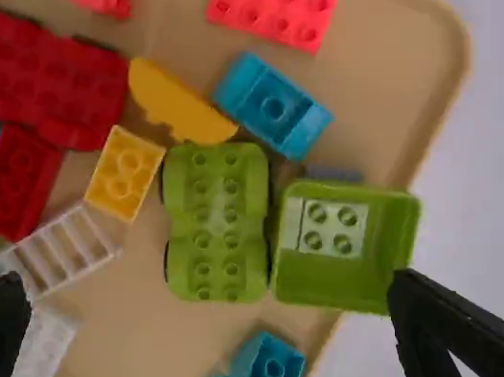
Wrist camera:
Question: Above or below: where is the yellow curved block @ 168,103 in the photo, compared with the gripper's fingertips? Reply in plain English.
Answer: The yellow curved block @ 168,103 appears above the gripper's fingertips in the photo.

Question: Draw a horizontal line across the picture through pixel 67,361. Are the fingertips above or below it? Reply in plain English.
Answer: In the picture, the fingertips are above pixel 67,361.

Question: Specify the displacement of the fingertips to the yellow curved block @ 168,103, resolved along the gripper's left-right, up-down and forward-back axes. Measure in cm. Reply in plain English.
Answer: The move that takes the tool tip to the yellow curved block @ 168,103, in its own frame, is 2.1 cm to the left, 1.1 cm up and 11.6 cm forward.

